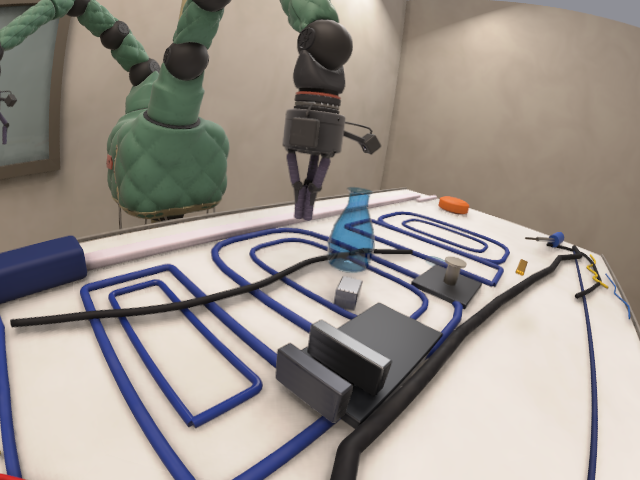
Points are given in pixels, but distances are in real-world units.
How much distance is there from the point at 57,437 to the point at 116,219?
1.374 m

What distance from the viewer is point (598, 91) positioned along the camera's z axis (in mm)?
1547

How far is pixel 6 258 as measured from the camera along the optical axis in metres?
0.337

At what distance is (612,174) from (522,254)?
1798 mm

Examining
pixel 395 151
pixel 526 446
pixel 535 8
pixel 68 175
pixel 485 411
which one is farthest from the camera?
pixel 395 151

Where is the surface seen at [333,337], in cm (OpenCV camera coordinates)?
(1.5, 10.5, 33.0)

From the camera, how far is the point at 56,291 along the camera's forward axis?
1.284 ft

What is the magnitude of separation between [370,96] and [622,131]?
2.122m

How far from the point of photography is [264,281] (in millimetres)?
506

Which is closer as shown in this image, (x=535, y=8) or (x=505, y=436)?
(x=505, y=436)

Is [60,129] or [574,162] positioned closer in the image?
[60,129]

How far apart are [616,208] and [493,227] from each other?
1.626 meters

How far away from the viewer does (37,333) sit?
0.297 meters

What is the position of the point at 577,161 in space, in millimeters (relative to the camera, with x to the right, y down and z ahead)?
(1973, -601, 1809)

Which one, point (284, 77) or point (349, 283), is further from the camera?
point (284, 77)

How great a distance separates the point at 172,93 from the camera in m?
0.666

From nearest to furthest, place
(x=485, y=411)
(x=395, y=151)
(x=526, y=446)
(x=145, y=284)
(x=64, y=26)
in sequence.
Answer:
(x=526, y=446) → (x=485, y=411) → (x=145, y=284) → (x=64, y=26) → (x=395, y=151)

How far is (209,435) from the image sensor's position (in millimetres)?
247

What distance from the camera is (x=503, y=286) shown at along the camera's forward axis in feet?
2.104

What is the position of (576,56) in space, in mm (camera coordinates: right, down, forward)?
(1991, -1424, 1583)

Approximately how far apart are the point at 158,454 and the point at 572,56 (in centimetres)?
300.0

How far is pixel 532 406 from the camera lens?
0.304 meters

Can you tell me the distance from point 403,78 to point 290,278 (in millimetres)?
2748
